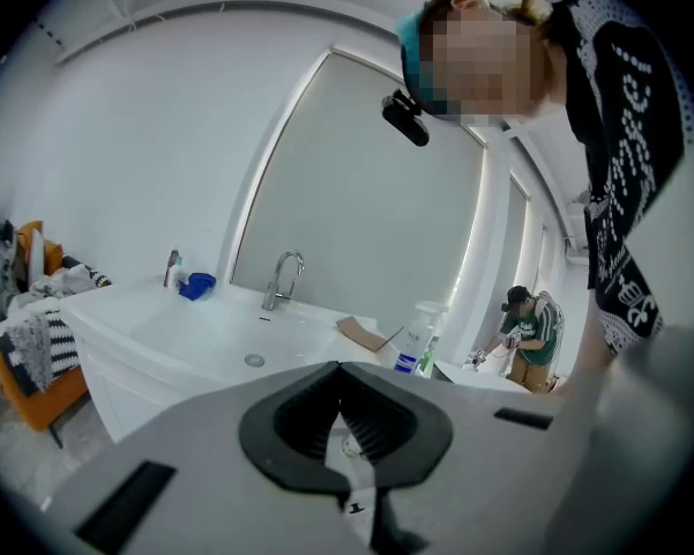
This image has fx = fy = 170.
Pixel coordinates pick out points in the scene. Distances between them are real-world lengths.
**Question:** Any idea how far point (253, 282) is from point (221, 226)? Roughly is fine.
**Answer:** 0.34 meters

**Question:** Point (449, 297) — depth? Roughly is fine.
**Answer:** 1.30 meters

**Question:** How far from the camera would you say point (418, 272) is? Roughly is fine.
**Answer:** 1.16 meters

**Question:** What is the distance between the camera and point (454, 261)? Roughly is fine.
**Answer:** 1.25 meters

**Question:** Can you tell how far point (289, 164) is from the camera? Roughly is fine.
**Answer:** 0.81 meters

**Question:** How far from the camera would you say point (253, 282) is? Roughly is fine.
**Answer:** 0.85 meters

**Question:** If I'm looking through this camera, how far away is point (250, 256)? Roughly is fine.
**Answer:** 0.83 meters

